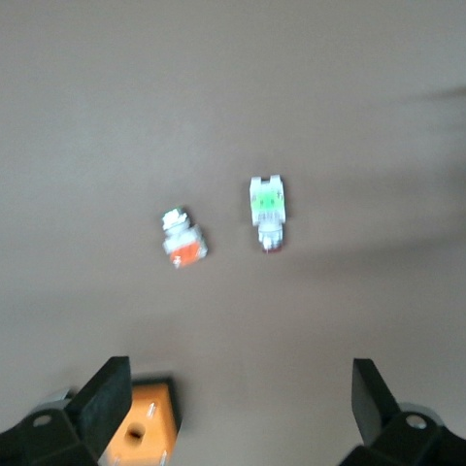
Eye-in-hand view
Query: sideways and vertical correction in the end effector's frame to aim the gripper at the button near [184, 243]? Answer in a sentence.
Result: It's 8.1 centimeters to the left and 3.2 centimeters up in the gripper's frame.
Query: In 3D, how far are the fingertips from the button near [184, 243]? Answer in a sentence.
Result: The distance separating the button near [184, 243] from the fingertips is 28.1 centimeters.
